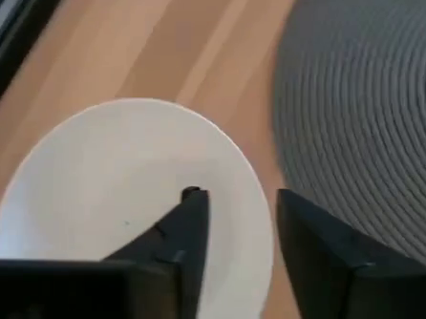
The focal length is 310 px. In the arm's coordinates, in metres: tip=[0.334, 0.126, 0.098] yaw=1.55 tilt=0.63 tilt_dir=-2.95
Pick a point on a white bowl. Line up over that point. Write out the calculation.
White bowl: pixel (131, 204)
Where the gripper would land: (247, 216)
Error right in the image ≈ -0.073 m
Error up in the image ≈ 0.008 m
Image right, in the arm's axes = (cos(yaw), sin(yaw)) = (cos(1.55), sin(1.55)) = (0.021, 1.000)
Image up, in the arm's axes = (-sin(yaw), cos(yaw)) = (-1.000, 0.021)
Move = error right × image right + error up × image up = -0.073 × (0.021, 1.000) + 0.008 × (-1.000, 0.021) = (-0.010, -0.073) m
Target = tip + move = (0.334, 0.126) + (-0.010, -0.073) = (0.324, 0.053) m
Length of the move = √((-0.010)² + (-0.073)²) = 0.074 m
Lined up to begin with (within 0.02 m)? 0.074 ≥ 0.02, so no
